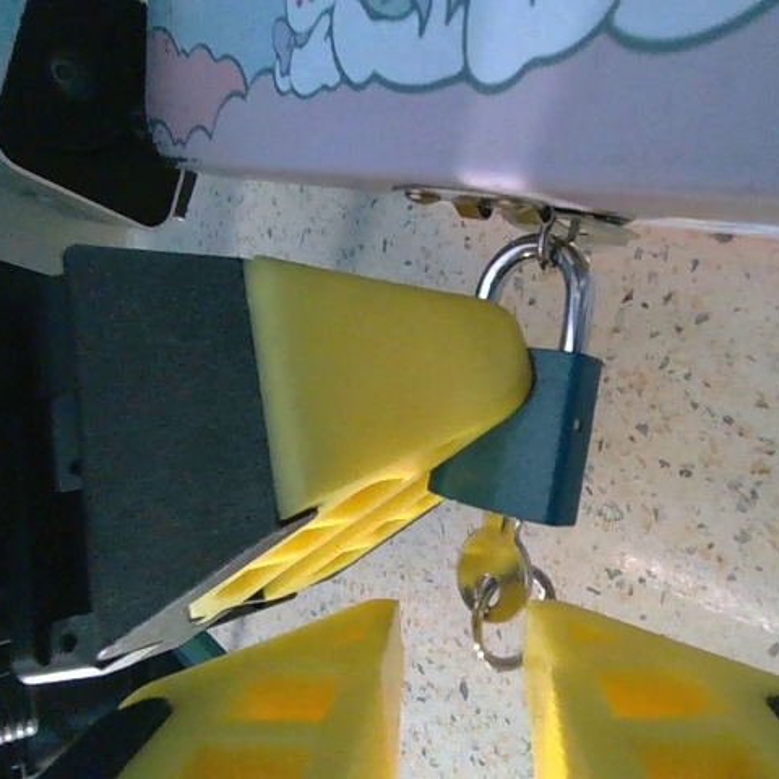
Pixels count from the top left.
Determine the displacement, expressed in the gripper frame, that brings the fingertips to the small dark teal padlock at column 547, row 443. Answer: 1.2 centimeters to the right, then 2.7 centimeters up, then 0.8 centimeters forward.
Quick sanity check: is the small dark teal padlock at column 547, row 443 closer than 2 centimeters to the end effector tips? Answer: No.
